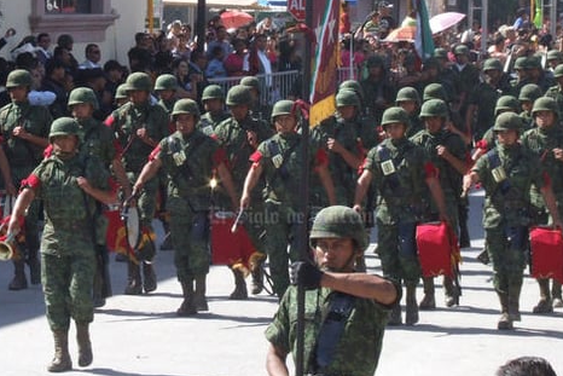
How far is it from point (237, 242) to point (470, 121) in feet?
26.2

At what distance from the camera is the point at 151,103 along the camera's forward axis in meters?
17.0

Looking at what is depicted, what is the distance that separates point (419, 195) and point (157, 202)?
296 cm

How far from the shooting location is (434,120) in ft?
51.0

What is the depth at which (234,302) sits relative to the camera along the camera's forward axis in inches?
624

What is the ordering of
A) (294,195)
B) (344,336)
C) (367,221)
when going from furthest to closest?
(367,221)
(294,195)
(344,336)

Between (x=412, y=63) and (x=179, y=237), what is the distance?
29.2ft

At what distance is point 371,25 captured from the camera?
126 feet

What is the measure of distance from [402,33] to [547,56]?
538cm

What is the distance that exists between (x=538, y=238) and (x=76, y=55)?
15708 mm

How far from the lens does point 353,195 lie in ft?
54.5

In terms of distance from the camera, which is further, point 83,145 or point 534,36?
point 534,36

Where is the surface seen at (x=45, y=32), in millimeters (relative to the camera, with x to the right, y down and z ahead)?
(-3705, -2444, 28207)

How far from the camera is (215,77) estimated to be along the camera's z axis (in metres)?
25.2

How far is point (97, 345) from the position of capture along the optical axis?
13.8m

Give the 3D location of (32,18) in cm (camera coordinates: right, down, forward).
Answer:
(-385, -261, 2777)

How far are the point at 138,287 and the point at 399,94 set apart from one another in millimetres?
2988

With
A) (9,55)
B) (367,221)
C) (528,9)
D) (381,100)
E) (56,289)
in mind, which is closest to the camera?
(56,289)

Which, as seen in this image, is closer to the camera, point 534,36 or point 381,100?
point 381,100

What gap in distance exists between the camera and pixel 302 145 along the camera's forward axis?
7484 mm

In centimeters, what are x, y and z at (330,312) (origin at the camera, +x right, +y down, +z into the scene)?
(20, 52, 744)

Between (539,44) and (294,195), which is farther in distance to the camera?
(539,44)

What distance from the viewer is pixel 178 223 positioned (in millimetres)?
15307
